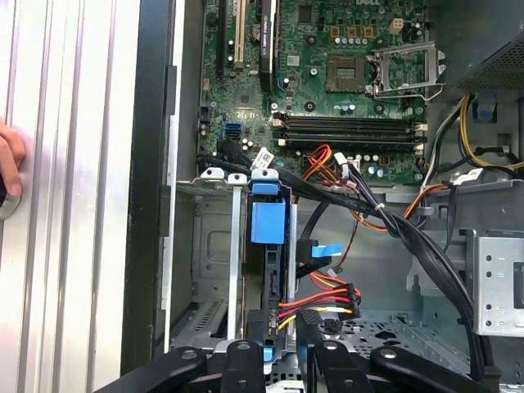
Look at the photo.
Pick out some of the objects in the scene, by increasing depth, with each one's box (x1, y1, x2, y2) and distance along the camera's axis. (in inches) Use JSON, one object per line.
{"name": "blue plastic latch", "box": [311, 243, 342, 258], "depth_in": 7.8}
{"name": "blue plastic latch", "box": [263, 346, 273, 362], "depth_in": 8.1}
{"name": "blue plastic latch", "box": [251, 182, 279, 196], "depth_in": 8.1}
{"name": "blue plastic latch", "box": [251, 202, 285, 244], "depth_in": 8.3}
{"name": "black cable bundle", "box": [198, 140, 494, 382], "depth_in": 9.5}
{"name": "metal CPU socket bracket", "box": [366, 42, 446, 102], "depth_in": 13.8}
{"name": "green motherboard", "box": [199, 0, 427, 185], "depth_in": 14.0}

